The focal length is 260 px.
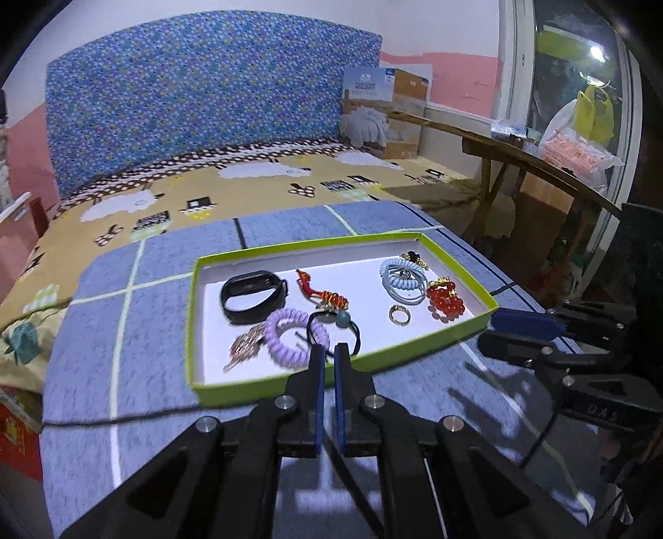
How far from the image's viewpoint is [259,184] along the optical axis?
2.438 ft

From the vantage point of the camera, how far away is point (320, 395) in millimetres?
86

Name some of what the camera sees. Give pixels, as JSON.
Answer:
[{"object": "purple coil tie", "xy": [290, 338]}, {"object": "black beaded hair tie", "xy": [336, 328]}]

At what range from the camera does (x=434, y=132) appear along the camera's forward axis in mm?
1186

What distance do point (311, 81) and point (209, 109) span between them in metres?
0.588

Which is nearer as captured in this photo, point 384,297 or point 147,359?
point 147,359

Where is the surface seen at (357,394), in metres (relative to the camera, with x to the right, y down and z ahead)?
(0.011, 0.039, 0.085)

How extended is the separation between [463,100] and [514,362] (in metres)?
1.511

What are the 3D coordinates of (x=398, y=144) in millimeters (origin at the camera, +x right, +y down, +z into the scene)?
(380, -754, 1188)

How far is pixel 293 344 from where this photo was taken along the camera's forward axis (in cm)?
20.8

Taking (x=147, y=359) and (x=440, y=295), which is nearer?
(x=147, y=359)

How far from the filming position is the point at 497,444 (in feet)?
0.455

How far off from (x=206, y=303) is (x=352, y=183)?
693mm

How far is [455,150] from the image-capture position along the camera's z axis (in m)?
1.131

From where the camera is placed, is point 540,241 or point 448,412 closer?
point 448,412

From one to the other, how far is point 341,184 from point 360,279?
23.25 inches

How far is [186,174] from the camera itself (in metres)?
0.834

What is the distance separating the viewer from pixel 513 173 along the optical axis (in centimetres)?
92.5
